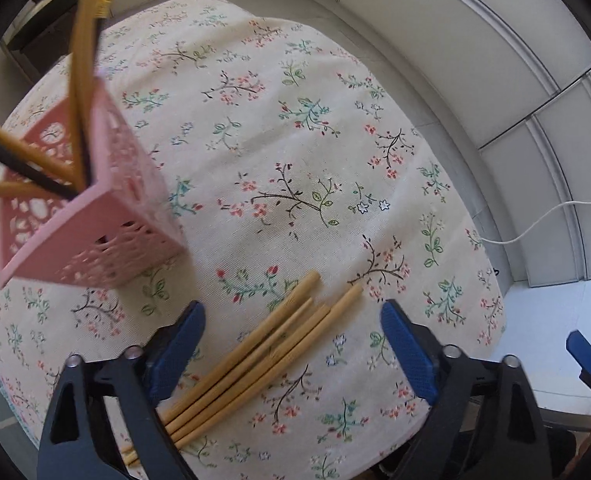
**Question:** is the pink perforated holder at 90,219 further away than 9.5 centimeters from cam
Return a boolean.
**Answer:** false

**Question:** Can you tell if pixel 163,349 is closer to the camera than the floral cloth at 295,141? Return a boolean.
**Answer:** true

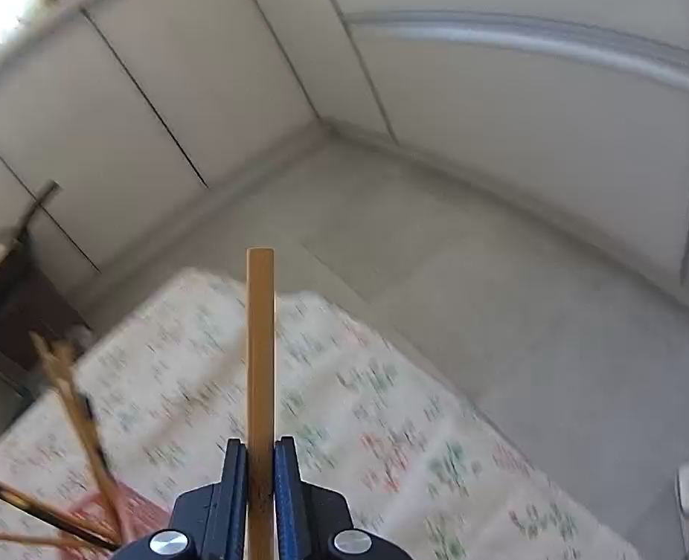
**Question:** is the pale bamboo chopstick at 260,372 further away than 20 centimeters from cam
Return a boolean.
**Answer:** false

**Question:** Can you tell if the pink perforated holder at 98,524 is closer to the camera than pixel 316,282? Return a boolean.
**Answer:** true

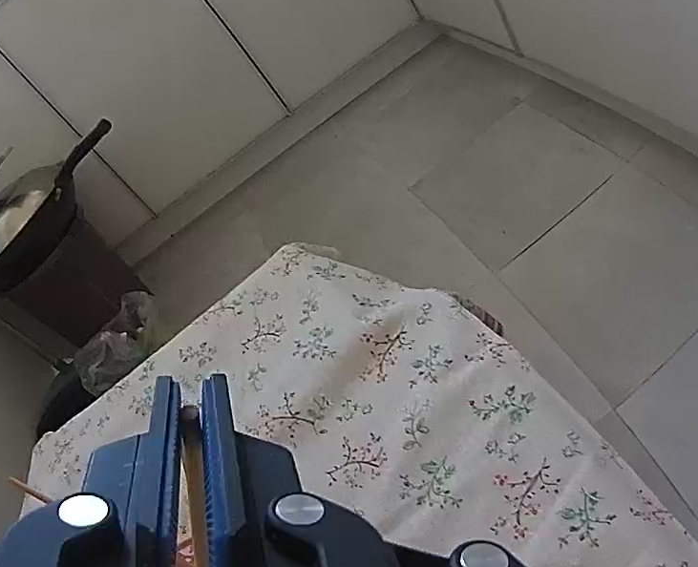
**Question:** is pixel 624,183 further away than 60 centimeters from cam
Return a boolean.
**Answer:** true

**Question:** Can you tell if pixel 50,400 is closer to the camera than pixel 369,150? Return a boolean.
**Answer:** true

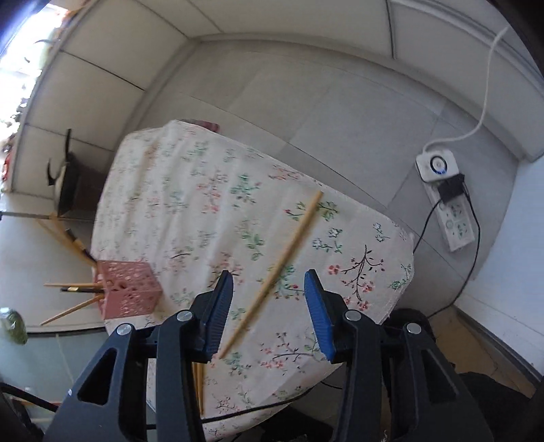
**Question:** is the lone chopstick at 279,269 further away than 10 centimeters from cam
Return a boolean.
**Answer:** true

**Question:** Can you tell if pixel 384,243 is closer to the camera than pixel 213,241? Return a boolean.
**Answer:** true

